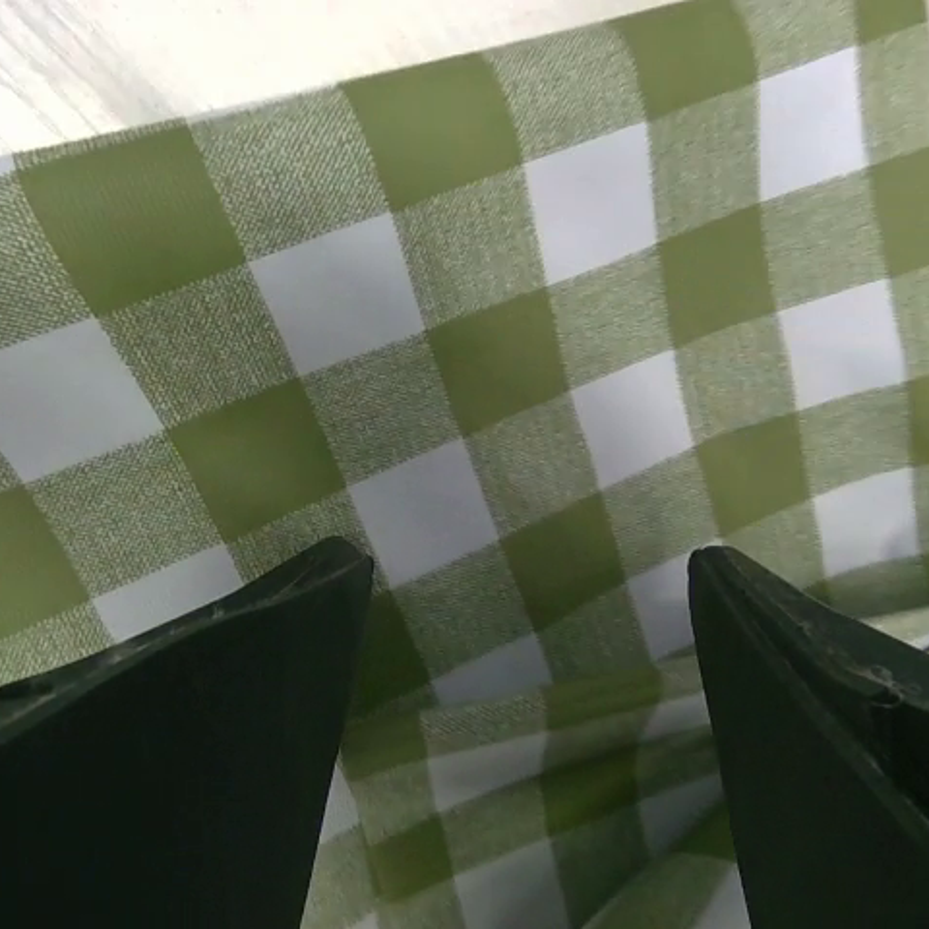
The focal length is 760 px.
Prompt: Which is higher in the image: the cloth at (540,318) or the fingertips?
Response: the cloth at (540,318)

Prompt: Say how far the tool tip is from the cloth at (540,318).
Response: 0.05 meters

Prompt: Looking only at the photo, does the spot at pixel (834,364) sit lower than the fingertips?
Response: no

